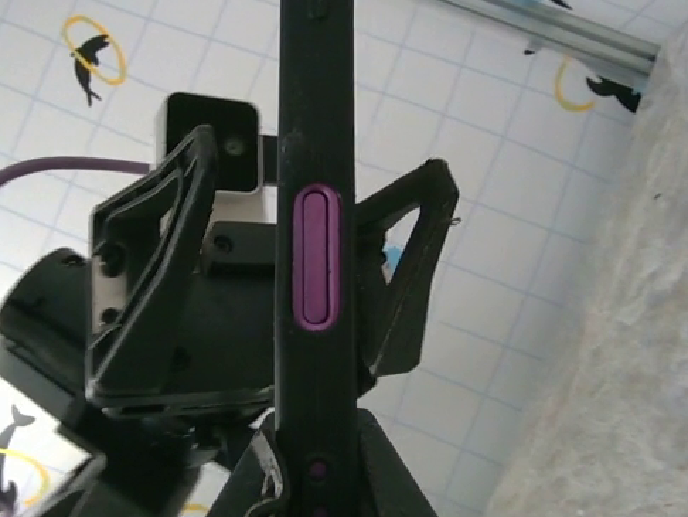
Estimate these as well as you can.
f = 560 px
- If I'm looking through this camera, how far away is the purple button at [314, 257], in inches? A rough figure will do. Answer in a sentence.
- The range from the camera to the purple button at [314, 257] is 3 in.
- Checking: how far is the black phone case at [317, 111] from my camera right now, in inches? A rough figure will do. Answer in a sentence.
- Measured from the camera, the black phone case at [317, 111] is 3 in away.
